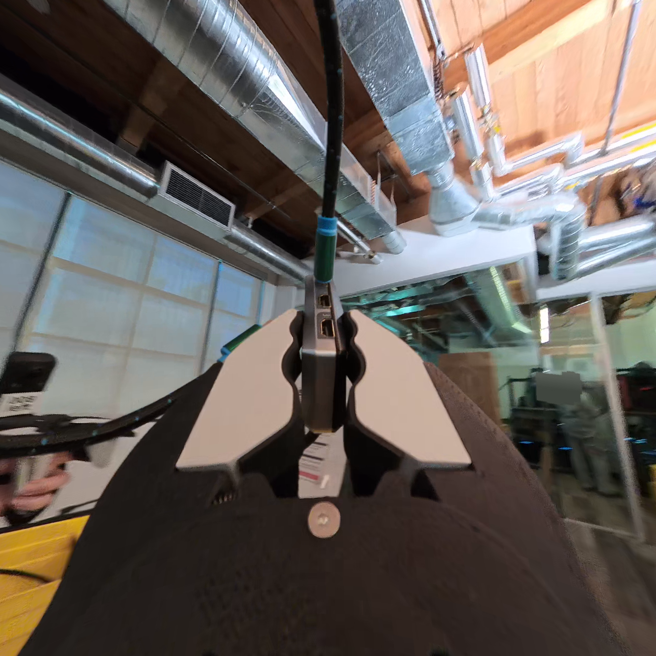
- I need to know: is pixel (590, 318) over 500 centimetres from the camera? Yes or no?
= no
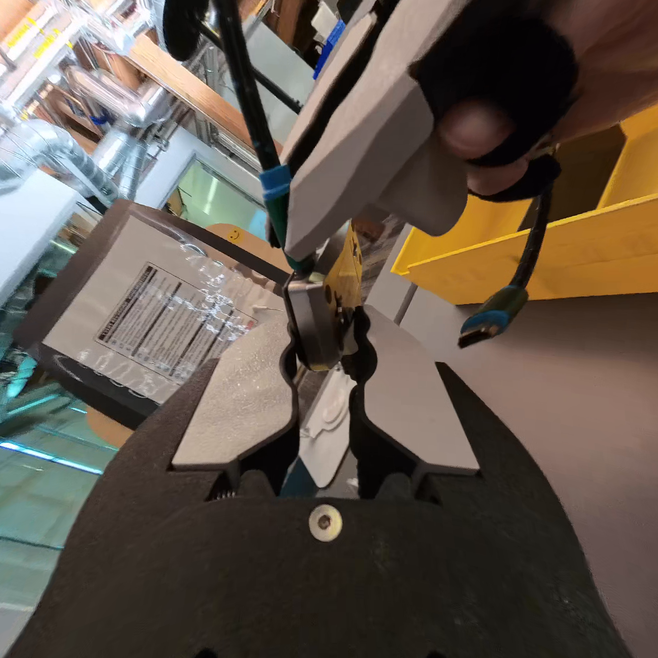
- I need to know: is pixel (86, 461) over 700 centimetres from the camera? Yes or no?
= no
